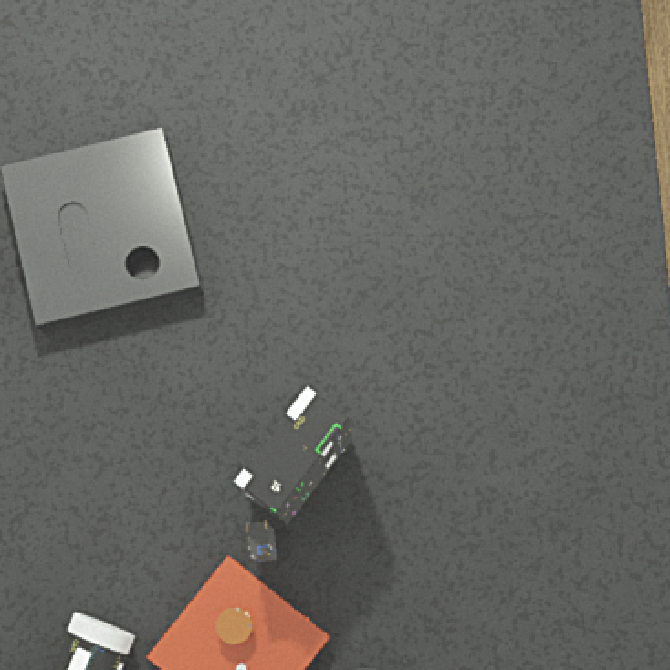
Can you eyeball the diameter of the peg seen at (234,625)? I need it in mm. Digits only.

30

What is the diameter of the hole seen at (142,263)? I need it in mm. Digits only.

30

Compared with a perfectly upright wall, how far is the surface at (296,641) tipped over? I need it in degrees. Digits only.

90

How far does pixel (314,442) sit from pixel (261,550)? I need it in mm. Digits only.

102

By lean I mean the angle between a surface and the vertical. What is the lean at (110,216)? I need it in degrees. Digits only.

90

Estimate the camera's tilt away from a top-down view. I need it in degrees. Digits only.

12

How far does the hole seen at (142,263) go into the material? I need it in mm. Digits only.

30

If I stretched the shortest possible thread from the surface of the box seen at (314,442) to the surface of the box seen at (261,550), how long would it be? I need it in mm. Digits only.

9

